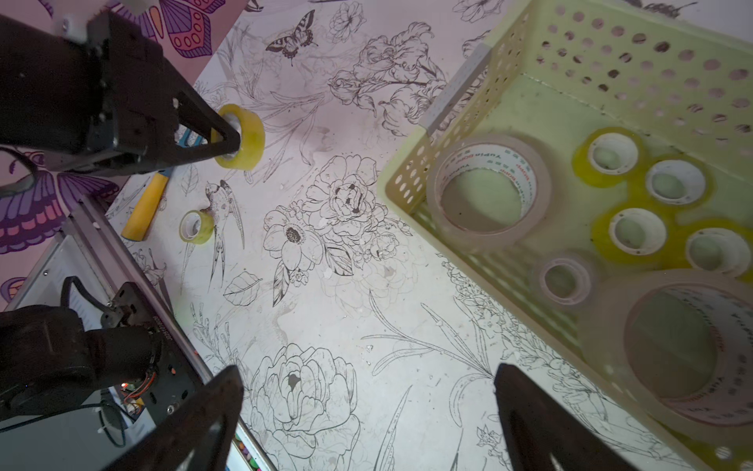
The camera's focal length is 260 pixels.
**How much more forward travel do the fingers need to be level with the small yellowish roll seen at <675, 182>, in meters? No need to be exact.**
0.16 meters.

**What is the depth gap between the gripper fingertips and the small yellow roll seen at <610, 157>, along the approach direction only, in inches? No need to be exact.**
7 inches.

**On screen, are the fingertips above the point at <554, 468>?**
Yes.

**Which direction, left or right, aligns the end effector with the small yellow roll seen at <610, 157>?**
Right.

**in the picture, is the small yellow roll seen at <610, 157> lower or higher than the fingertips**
Higher.

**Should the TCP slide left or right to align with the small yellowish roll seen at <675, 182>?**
Right.

